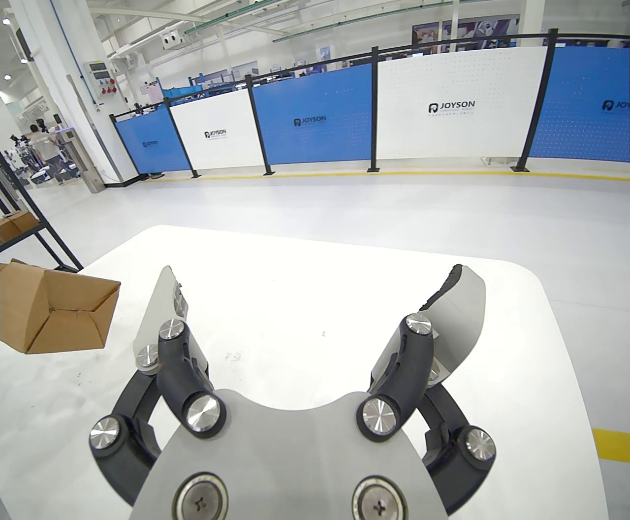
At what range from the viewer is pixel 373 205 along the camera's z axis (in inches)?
79.83

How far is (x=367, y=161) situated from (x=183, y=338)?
3058 mm

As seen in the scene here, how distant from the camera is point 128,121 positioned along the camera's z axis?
3.573 meters

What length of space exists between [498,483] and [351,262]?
34.9 cm

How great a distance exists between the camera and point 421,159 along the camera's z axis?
2.446 m

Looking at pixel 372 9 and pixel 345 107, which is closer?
pixel 345 107

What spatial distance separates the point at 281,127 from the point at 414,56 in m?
1.558

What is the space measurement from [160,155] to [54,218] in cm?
174.0

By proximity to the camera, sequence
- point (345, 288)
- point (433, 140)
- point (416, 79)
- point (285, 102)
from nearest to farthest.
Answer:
1. point (345, 288)
2. point (416, 79)
3. point (433, 140)
4. point (285, 102)

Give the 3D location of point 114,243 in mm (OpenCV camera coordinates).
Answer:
(-1761, -158, 2303)

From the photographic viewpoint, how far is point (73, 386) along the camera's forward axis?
35.4 centimetres

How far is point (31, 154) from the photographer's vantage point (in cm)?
397.9

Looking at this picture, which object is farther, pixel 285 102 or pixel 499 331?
pixel 285 102

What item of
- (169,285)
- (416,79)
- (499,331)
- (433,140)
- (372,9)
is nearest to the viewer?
(169,285)

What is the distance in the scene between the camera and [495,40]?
5.566 ft

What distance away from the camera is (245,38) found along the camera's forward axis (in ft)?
12.382

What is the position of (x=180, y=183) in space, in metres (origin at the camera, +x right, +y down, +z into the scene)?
(-1.801, -1.161, 3.656)

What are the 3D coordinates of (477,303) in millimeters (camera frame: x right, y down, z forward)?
(63, 15, 78)

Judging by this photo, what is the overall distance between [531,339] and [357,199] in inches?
78.97

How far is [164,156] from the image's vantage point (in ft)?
12.256

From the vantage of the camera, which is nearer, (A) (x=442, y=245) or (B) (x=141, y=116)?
(A) (x=442, y=245)

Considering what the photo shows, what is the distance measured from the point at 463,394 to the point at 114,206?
13.786 ft

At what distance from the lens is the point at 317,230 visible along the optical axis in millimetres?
1864
